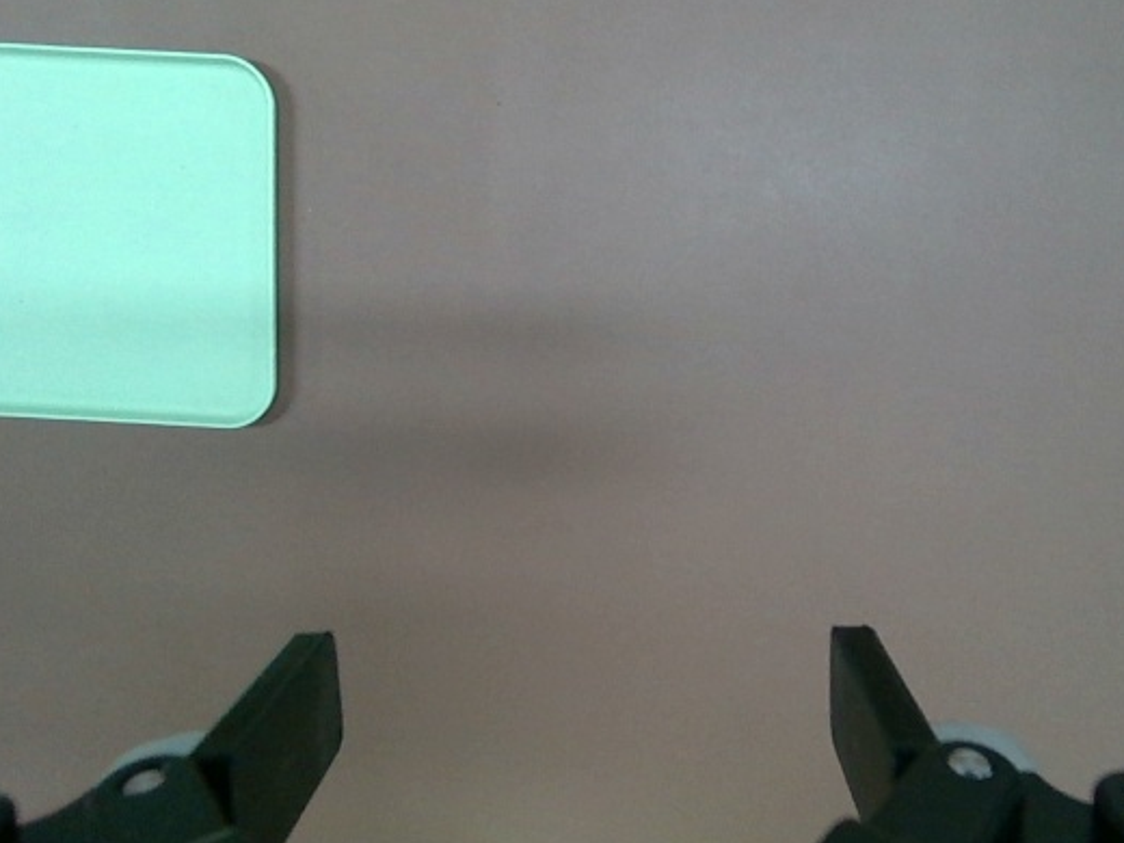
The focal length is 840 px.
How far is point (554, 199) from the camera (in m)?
0.593
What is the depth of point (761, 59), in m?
0.578
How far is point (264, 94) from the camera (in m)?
0.583
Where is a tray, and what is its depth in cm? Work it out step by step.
Location: (109, 176)
Edges: (110, 50), (110, 420)
Span in the image = 420 - 50 = 370 px
Real span: about 26.6 cm
Depth = focal length * real span / span in the image = 840 * 26.6 / 370 = 60.4 cm
